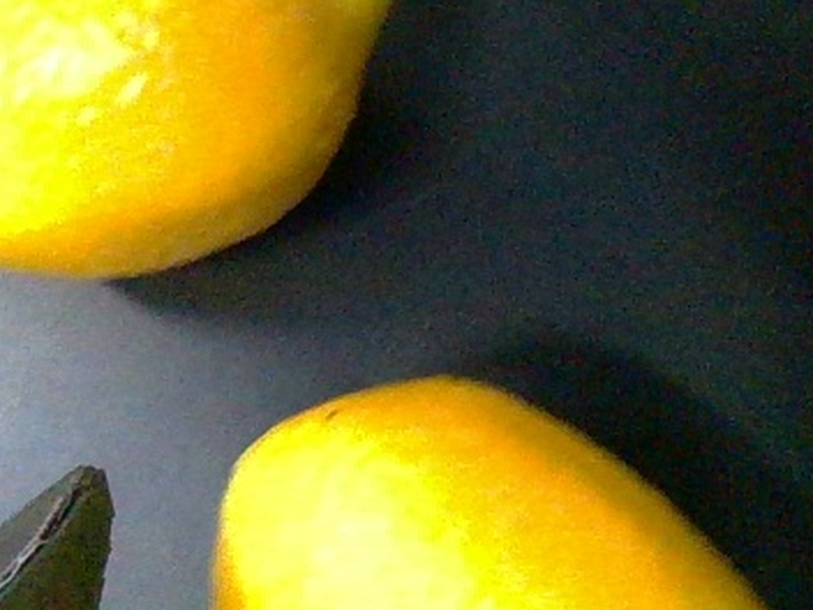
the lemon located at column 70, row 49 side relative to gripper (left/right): Left
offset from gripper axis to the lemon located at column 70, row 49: Left: 4.9 centimetres, up: 4.1 centimetres
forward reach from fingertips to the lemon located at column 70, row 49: 3.1 centimetres
